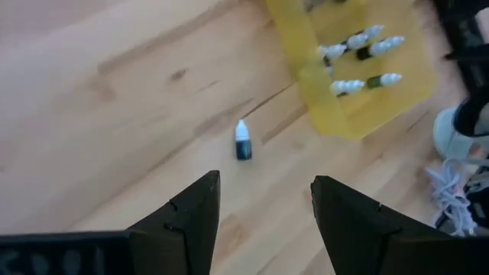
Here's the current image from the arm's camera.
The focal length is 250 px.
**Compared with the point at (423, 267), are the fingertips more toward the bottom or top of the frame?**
Top.

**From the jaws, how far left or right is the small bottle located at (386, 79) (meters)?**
0.194m to the right.

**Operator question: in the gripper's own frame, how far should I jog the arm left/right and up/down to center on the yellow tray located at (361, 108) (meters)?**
0.168m to the right, then 0.030m down.

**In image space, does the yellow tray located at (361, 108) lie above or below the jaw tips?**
Above.

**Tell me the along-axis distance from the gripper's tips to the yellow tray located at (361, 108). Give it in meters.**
0.284m.

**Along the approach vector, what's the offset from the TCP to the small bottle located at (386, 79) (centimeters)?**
27.4cm.

